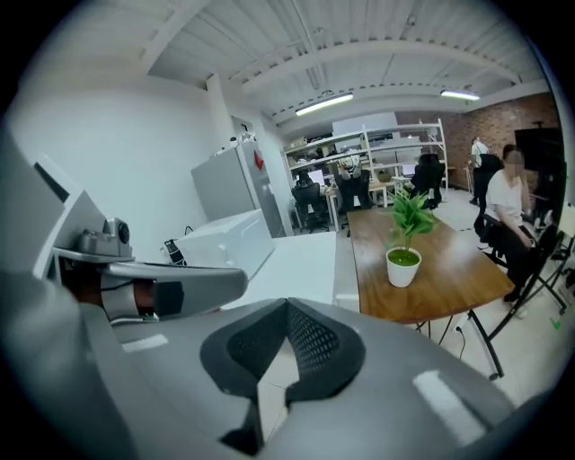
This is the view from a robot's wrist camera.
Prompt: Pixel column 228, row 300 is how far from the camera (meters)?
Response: About 0.099 meters

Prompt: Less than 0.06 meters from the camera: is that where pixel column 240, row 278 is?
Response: No

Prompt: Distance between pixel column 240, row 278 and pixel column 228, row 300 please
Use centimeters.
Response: About 2.1 centimeters

